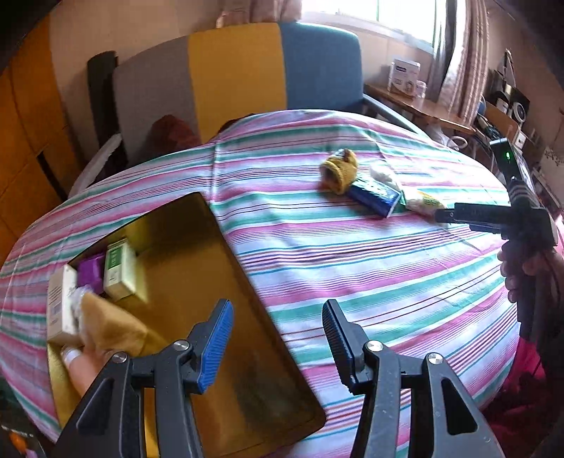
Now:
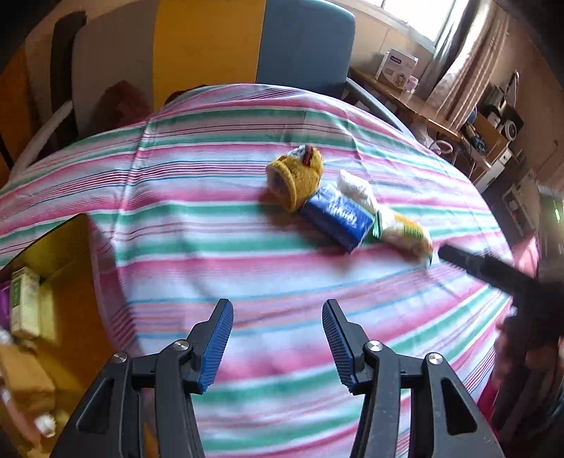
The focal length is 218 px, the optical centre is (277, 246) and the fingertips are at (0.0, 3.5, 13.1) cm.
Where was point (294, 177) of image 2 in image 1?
[339, 169]
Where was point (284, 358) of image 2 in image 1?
[352, 282]
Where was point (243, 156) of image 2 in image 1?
[298, 162]
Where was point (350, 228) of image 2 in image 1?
[383, 198]
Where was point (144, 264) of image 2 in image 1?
[243, 230]
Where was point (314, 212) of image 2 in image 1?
[356, 191]
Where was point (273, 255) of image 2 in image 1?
[333, 220]
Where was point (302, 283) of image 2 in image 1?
[356, 236]
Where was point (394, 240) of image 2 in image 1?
[417, 208]
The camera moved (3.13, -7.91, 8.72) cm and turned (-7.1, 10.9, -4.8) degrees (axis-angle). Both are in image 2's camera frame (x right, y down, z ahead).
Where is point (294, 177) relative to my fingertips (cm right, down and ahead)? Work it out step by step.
In image 1: (339, 169)
Lens distortion: too large to triangulate
Depth ≈ 22.8 cm
Right of the camera ≈ 1.8 cm
Down from the camera ≈ -7.5 cm
Offset = (right, down, depth) − fingertips = (1.8, -7.5, 22.8) − (0.0, 3.5, 13.1) = (1.8, -11.0, 9.7) cm
Would closing now pinch that exact spot? no
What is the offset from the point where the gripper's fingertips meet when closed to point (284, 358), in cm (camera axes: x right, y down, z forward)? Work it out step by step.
In image 1: (352, 282)
Lens distortion: too large to triangulate
Depth ≈ 16.8 cm
Right of the camera ≈ 0.6 cm
Down from the camera ≈ 9.6 cm
Offset = (right, down, depth) − fingertips = (0.6, 9.6, 16.8) − (0.0, 3.5, 13.1) = (0.6, 6.1, 3.7) cm
Would closing now pinch that exact spot? no
